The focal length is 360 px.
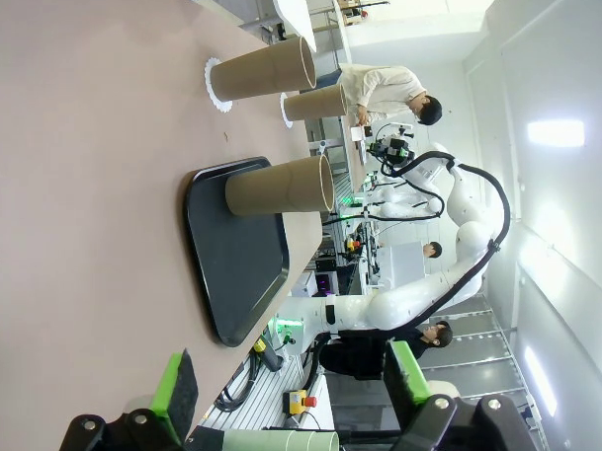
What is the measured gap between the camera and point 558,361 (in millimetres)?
2810

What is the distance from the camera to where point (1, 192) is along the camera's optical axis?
0.199 m

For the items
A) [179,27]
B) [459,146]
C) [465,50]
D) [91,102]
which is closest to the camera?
[91,102]

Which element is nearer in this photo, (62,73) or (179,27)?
(62,73)

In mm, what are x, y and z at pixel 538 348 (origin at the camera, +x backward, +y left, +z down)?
(-3263, -2702, 1388)

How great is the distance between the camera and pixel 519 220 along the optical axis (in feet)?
12.343

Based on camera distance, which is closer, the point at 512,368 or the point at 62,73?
the point at 62,73

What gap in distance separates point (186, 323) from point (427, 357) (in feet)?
13.983

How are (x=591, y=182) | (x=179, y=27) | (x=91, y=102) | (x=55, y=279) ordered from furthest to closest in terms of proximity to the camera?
(x=591, y=182), (x=179, y=27), (x=91, y=102), (x=55, y=279)

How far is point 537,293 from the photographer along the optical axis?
338.4 cm

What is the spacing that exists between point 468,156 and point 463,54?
1565 millimetres

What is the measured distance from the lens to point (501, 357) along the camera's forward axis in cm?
370.9

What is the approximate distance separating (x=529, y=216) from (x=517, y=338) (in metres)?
1.565

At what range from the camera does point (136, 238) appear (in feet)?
1.160

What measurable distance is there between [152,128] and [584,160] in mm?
3260

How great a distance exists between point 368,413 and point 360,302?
305.9 cm

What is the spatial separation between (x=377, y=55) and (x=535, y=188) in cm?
248.9

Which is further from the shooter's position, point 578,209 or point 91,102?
point 578,209

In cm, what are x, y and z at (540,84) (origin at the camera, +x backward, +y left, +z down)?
(-282.6, -240.5, -142.2)

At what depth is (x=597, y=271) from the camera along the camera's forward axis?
2237mm

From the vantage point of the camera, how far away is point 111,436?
85mm

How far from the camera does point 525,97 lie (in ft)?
10.438

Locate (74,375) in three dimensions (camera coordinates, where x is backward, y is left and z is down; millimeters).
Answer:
(-244, 194, 129)
